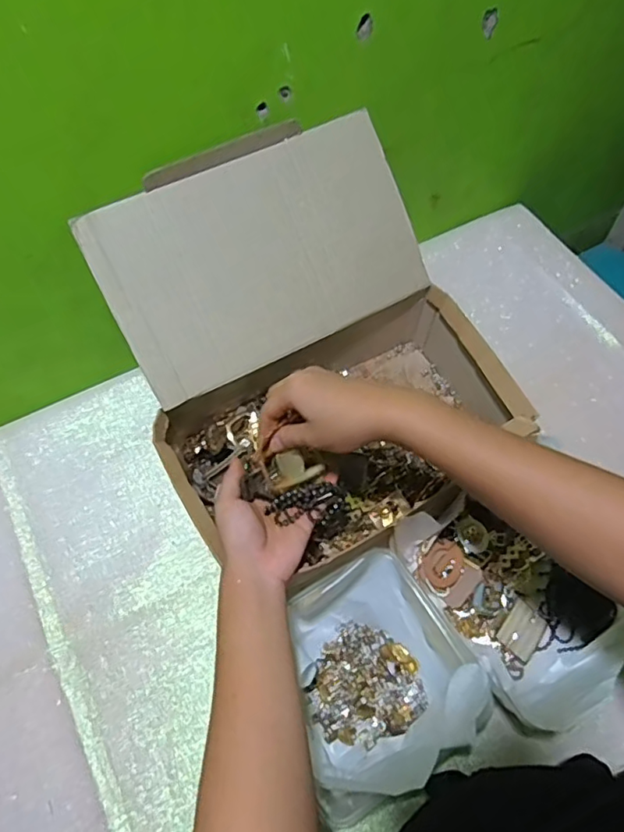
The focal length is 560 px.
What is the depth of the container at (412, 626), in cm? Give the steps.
Endpoints: (315, 582), (423, 787)
Actual span ≈ 19.8 cm
Apparent span = √((423 − 315)² + (787 − 582)²) = 232 px
Depth = focal length × actual span / apparent span = 560 × 19.8 / 232 = 47.8 cm
